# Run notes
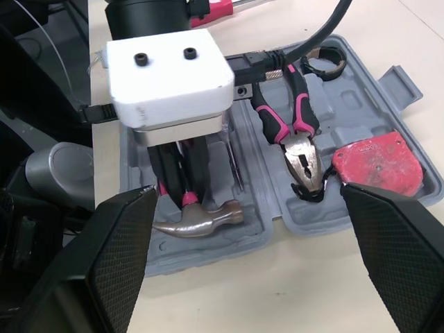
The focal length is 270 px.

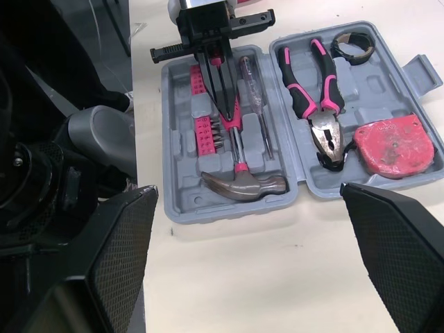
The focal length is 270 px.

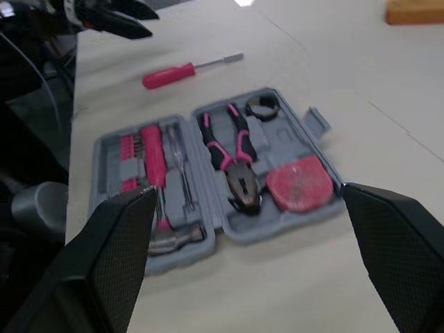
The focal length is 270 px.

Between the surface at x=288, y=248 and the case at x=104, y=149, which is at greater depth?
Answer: Comparing the surface at x=288, y=248 with the case at x=104, y=149, the object at greater depth is the case at x=104, y=149.
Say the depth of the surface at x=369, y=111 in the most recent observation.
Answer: The surface at x=369, y=111 in the most recent observation appears at a camera distance of 13.4 in.
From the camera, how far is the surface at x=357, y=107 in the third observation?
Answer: Measured from the camera, the surface at x=357, y=107 in the third observation is 13.7 in away.
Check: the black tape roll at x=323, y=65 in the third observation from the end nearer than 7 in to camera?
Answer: no
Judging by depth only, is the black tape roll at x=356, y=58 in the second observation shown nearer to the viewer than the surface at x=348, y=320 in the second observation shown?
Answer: no
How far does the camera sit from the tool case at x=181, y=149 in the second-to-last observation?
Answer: Judging by eye, the tool case at x=181, y=149 in the second-to-last observation is 10.9 in from the camera.
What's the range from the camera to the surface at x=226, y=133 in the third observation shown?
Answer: The surface at x=226, y=133 in the third observation shown appears at a camera distance of 13.1 in.
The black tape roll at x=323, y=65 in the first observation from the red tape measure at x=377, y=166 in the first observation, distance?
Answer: The direct distance between the black tape roll at x=323, y=65 in the first observation and the red tape measure at x=377, y=166 in the first observation works out to 5.1 in.
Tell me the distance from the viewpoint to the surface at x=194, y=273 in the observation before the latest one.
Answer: The surface at x=194, y=273 in the observation before the latest one is at a depth of 9.0 in.
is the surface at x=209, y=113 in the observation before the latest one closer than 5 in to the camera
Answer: no
